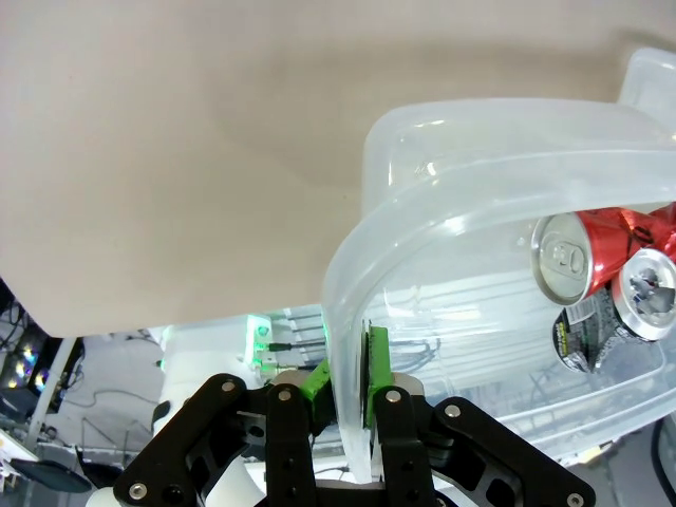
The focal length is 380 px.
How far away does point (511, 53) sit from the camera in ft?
0.748

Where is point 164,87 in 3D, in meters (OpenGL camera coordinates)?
(-0.122, 0.121, -0.232)

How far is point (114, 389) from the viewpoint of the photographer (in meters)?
2.073

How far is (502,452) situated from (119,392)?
260.7 centimetres

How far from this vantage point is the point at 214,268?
34.1 cm

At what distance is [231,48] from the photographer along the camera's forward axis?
0.220 meters

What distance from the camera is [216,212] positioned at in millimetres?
302

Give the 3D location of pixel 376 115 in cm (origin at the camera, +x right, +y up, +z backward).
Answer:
(2.7, 10.2, -25.8)

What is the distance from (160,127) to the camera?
250 millimetres

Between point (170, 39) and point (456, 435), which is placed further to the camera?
point (170, 39)

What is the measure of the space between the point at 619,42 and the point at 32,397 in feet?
7.243

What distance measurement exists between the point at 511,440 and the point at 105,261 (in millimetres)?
365

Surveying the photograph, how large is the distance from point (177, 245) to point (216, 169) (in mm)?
86

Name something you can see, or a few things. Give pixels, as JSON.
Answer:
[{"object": "cans", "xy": [592, 264]}]

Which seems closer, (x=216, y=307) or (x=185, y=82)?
(x=185, y=82)

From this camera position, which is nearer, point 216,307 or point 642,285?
point 642,285

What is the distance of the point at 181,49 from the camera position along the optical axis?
8.51 inches

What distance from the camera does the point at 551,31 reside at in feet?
0.703
